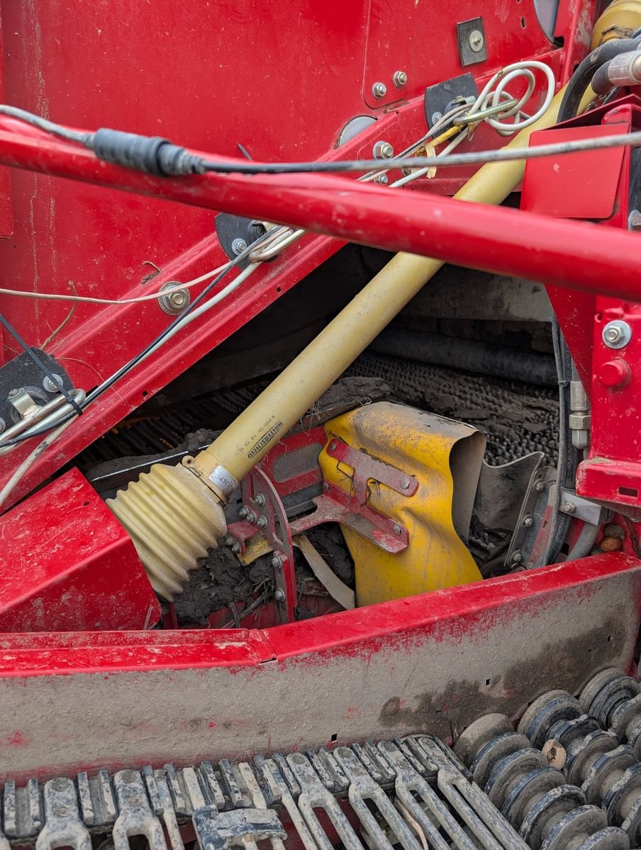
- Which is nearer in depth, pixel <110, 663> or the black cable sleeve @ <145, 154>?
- The black cable sleeve @ <145, 154>
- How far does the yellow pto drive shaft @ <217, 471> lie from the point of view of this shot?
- About 5.6 ft
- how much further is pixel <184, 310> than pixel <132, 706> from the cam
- About 1.0 ft
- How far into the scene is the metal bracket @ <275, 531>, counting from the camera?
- About 6.2 ft
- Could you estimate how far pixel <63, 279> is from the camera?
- About 5.4 ft
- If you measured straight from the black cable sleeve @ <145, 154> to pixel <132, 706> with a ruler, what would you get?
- About 2.5 ft
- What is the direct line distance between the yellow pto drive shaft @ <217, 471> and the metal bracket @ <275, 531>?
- About 0.8 ft
